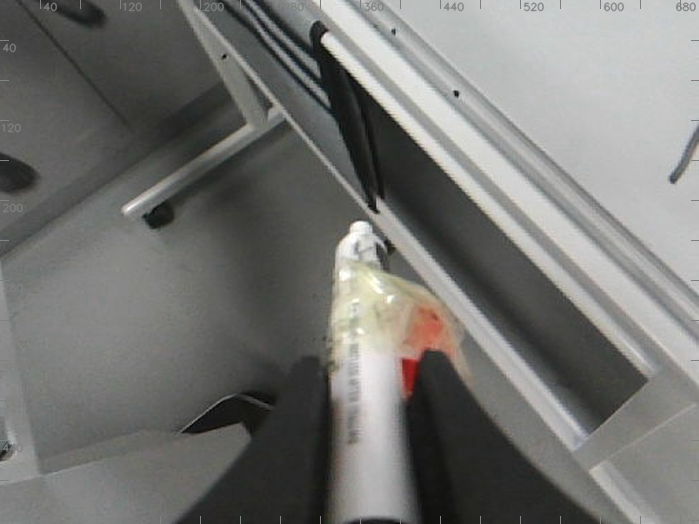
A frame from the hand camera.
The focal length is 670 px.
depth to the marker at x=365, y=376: 111 millimetres.
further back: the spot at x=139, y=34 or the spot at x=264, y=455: The spot at x=139, y=34.
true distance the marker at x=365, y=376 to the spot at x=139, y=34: 1020 millimetres.
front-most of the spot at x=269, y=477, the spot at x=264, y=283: The spot at x=269, y=477.
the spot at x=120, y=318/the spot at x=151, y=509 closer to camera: The spot at x=151, y=509.
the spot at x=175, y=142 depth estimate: 1297 millimetres.
